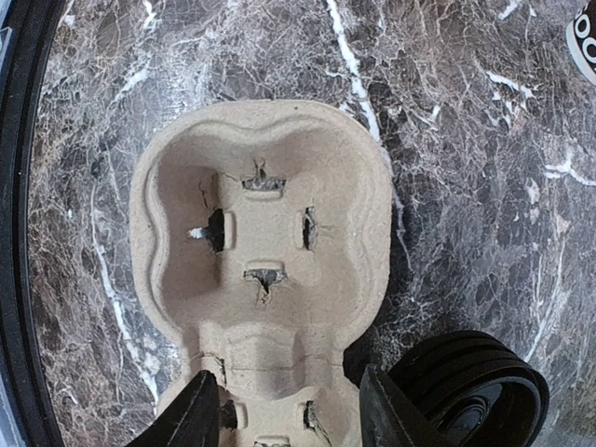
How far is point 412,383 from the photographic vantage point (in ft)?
0.41

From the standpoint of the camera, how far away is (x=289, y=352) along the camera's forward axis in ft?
0.40

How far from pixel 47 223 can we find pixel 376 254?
0.20 metres

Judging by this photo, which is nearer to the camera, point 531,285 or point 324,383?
point 324,383

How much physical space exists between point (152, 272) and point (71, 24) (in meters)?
0.20

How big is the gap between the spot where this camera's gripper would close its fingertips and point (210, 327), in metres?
0.05

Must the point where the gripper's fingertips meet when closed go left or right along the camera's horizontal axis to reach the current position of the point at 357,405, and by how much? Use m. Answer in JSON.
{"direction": "right", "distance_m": 0.029}

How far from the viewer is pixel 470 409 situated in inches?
4.75

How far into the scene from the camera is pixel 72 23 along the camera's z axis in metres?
0.16

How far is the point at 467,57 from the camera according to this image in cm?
15.8

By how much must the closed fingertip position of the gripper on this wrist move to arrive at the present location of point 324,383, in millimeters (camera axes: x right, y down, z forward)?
(15, 16, 32)

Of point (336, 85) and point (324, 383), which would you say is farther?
point (336, 85)

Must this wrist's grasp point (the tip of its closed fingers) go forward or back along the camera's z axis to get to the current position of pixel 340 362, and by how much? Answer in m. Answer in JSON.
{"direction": "forward", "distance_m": 0.029}

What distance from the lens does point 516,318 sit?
0.16 metres

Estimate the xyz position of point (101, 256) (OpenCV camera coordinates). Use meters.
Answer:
(-0.110, 0.019, 0.165)

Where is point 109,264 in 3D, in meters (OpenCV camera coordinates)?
(-0.105, 0.024, 0.165)

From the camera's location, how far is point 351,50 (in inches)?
6.29

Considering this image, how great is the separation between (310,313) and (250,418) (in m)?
0.09

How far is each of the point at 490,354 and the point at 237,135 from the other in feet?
0.47

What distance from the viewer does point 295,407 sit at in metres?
0.17

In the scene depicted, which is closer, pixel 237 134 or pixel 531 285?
pixel 237 134

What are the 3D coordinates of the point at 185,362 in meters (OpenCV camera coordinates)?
(-0.045, 0.060, 0.125)

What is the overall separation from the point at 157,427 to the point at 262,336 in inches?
2.56

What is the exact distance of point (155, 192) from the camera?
0.396 feet

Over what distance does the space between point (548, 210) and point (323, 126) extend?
0.16m
